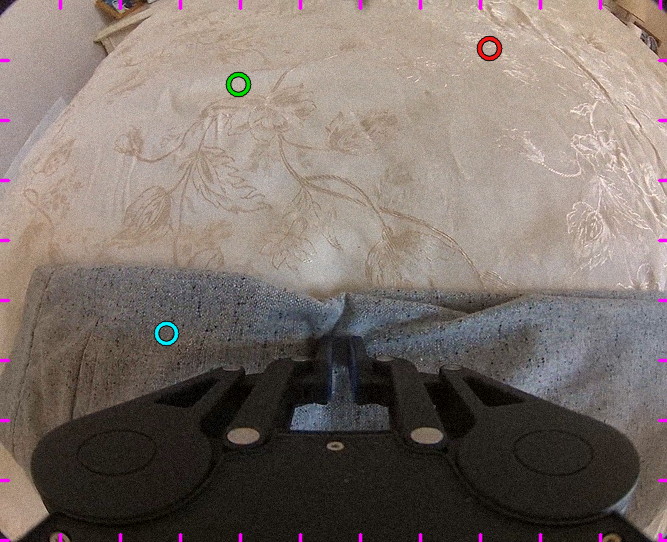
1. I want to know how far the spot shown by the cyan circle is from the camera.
5.6 inches
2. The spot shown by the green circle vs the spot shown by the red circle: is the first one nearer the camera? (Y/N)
Y
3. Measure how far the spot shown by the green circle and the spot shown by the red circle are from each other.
12.5 inches
